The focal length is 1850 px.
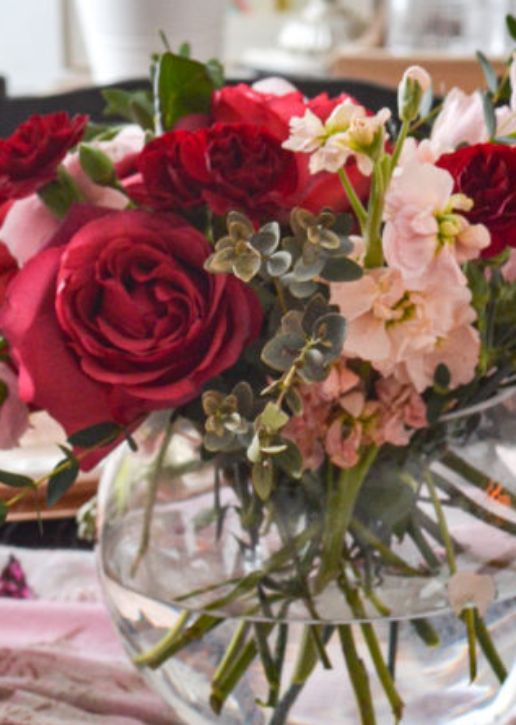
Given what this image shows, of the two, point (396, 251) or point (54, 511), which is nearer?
point (396, 251)

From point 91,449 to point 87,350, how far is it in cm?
5

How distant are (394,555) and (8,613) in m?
0.26

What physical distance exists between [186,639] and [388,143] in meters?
0.19

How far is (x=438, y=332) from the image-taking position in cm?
55

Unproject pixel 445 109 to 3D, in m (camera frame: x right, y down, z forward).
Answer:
(0.06, -0.08, 0.61)

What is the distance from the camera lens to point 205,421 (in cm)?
59

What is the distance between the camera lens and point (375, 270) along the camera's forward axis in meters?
0.55

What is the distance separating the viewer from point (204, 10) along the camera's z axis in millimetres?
1762

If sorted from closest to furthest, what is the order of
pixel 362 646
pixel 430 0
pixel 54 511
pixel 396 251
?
1. pixel 396 251
2. pixel 362 646
3. pixel 54 511
4. pixel 430 0

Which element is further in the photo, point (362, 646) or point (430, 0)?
point (430, 0)

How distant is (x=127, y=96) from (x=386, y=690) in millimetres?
221

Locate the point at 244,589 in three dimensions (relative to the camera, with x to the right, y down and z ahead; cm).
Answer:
(0, 8, 64)

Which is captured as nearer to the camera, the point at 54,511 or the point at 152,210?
the point at 152,210

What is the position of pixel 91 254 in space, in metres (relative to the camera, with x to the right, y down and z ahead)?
(-0.05, -0.03, 0.55)

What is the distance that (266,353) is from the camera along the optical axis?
538mm

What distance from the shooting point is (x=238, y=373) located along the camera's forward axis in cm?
60

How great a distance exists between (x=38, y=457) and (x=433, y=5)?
1.27 metres

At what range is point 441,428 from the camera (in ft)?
2.03

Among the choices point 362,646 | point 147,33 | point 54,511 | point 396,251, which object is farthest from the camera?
point 147,33

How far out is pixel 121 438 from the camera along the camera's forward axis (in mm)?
589

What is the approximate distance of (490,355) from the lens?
0.60m

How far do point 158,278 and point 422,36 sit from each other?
1643 millimetres
